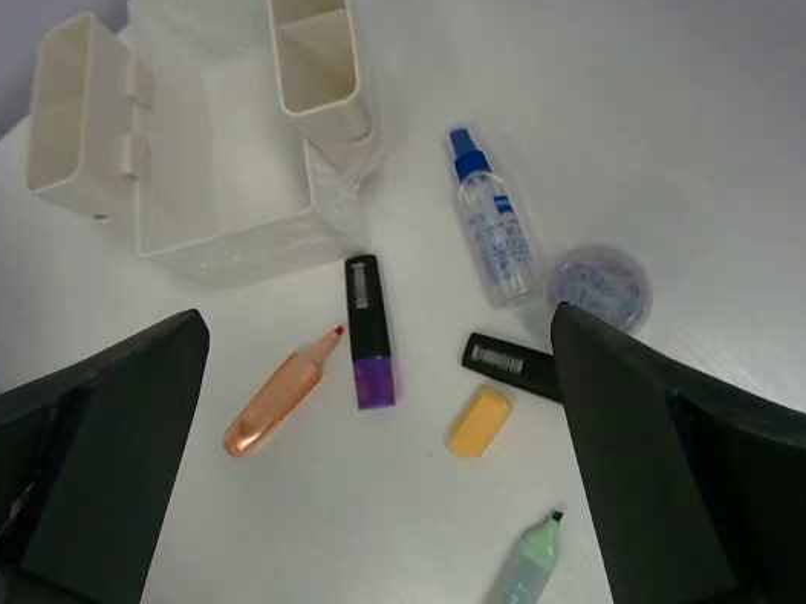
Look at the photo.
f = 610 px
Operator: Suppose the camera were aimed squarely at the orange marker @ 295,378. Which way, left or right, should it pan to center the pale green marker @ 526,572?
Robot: right
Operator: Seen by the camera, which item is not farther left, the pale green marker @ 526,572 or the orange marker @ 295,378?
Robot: the pale green marker
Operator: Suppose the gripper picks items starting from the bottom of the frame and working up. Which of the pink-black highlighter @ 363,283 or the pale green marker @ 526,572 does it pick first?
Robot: the pale green marker
